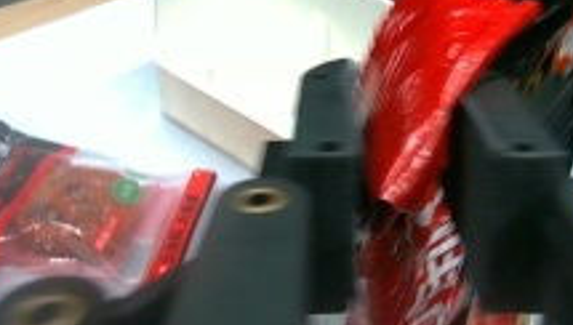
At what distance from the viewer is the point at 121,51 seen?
488mm

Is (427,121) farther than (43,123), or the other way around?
(43,123)

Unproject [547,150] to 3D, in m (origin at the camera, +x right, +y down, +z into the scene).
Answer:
(0.035, -0.002, 0.075)

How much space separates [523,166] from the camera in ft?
0.244

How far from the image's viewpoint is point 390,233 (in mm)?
96

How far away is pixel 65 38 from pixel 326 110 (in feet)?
1.466

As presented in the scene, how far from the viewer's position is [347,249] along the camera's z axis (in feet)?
0.281

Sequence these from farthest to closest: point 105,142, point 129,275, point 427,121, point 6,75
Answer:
point 6,75 → point 105,142 → point 129,275 → point 427,121

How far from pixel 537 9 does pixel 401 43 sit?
0.089 ft

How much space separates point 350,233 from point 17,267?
10.44 inches

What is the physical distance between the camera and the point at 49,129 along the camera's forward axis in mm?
404

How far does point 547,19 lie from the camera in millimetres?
108

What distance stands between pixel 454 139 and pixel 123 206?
26.7 cm

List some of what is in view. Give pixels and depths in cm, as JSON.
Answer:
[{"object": "red foil", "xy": [438, 54], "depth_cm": 9.7}]

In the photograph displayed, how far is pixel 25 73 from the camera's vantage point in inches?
17.57

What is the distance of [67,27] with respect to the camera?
0.506 metres

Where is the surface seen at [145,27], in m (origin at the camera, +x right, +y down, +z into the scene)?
(-0.123, -0.120, 0.523)

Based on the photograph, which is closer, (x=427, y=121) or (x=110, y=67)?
(x=427, y=121)
